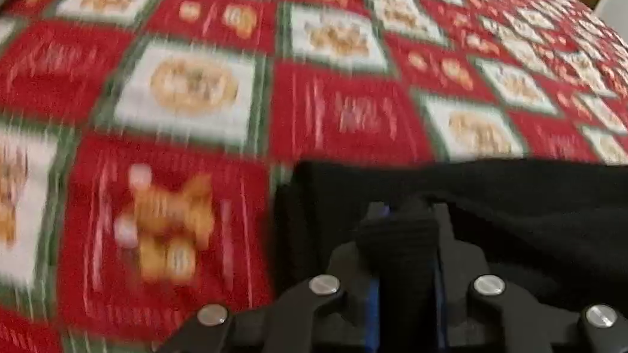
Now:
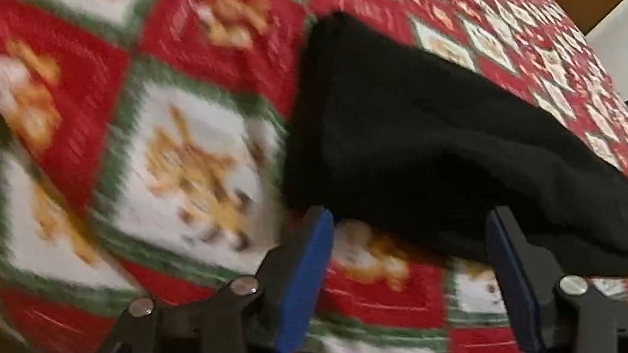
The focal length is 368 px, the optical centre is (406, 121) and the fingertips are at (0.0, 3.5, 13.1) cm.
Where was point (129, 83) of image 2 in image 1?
out of view
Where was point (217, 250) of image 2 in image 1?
out of view
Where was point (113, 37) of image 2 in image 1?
[28, 307]
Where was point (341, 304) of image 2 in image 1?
out of view
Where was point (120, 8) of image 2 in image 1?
[24, 256]
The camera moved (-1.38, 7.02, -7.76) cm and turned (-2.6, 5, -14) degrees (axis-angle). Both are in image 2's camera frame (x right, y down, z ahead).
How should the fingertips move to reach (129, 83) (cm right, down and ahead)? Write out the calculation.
Same point in image 1: out of view, so can't triangulate
Depth ≈ 13.0 cm
Right of the camera ≈ -12.4 cm
Down from the camera ≈ -1.7 cm
From the fingertips = (right, down, depth) - fingertips = (-12.4, -1.7, 13.0) - (0.0, 3.5, 13.1) = (-12.4, -5.2, -0.1) cm
Would closing now pinch that exact spot? no
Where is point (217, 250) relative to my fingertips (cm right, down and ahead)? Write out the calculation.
Same point in image 1: out of view, so can't triangulate
Depth ≈ 12.7 cm
Right of the camera ≈ -7.6 cm
Down from the camera ≈ 5.1 cm
From the fingertips = (right, down, depth) - fingertips = (-7.6, 5.1, 12.7) - (0.0, 3.5, 13.1) = (-7.6, 1.6, -0.4) cm
Would closing now pinch that exact spot? no
